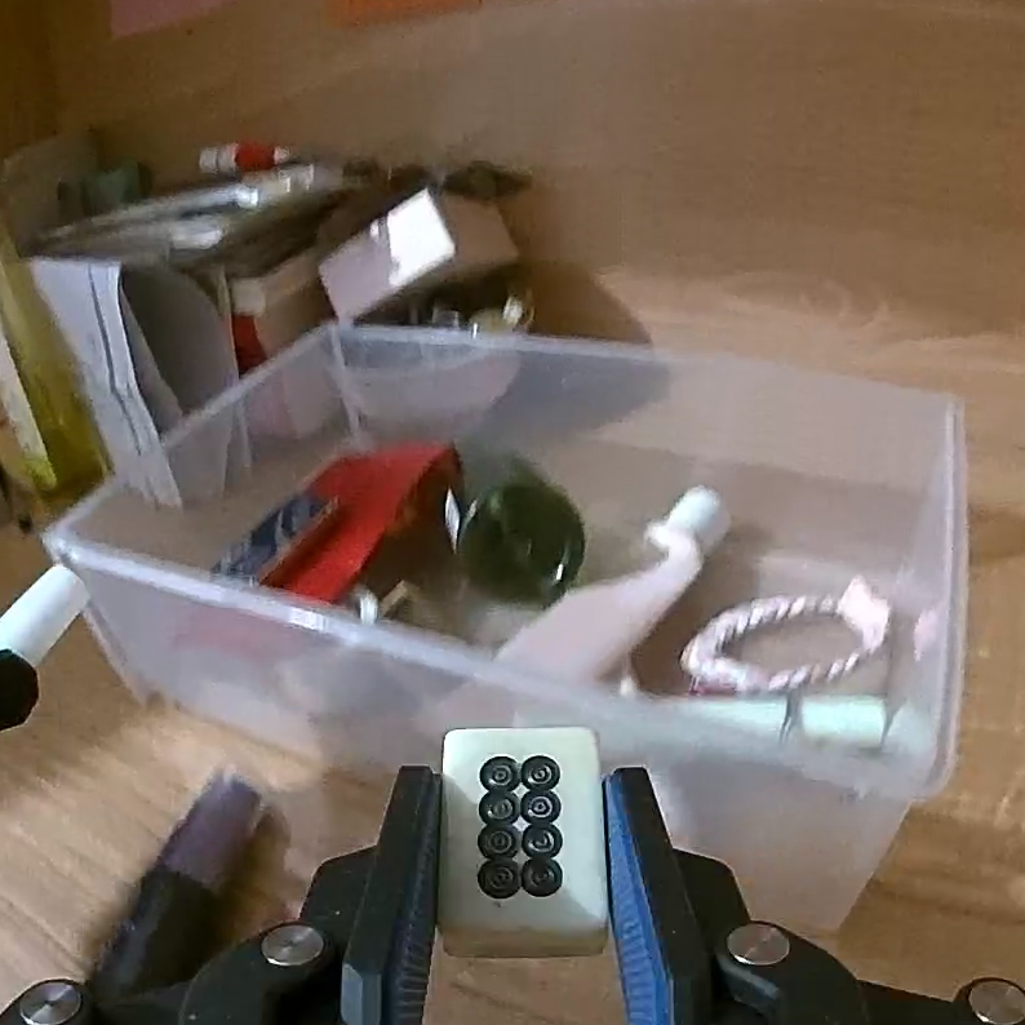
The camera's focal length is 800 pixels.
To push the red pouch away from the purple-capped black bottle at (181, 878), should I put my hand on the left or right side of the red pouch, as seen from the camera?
Left
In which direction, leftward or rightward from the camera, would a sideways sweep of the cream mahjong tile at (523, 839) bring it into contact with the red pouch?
Leftward
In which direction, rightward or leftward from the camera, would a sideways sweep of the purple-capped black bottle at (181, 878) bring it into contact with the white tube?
Rightward
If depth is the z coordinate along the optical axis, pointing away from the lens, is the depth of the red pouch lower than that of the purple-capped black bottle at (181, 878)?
No
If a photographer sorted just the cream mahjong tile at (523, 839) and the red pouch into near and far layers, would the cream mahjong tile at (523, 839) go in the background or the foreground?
The foreground
